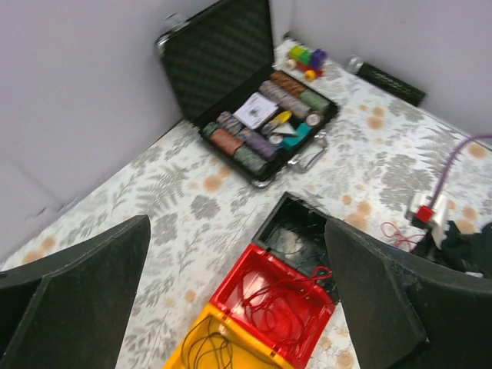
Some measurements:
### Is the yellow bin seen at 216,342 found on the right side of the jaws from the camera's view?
No.

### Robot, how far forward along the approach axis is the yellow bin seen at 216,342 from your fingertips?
About 4.2 cm.

